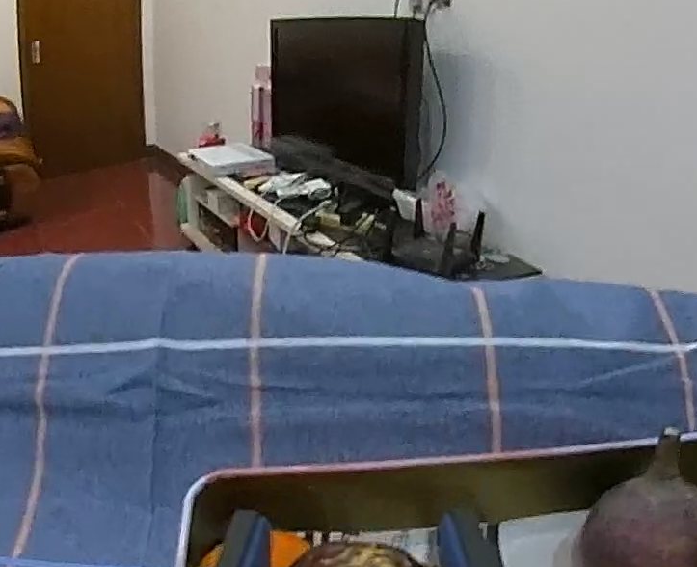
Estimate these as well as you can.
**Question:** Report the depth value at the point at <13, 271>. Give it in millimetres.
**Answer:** 245 mm.

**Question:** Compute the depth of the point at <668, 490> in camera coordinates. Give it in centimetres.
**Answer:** 15.3 cm.

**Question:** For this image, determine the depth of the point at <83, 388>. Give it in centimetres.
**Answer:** 21.3 cm.

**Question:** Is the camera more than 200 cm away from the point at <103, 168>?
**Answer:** Yes.

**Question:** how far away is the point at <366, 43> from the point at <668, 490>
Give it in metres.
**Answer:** 1.512 m.

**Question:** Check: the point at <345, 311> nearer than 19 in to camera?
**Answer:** Yes.

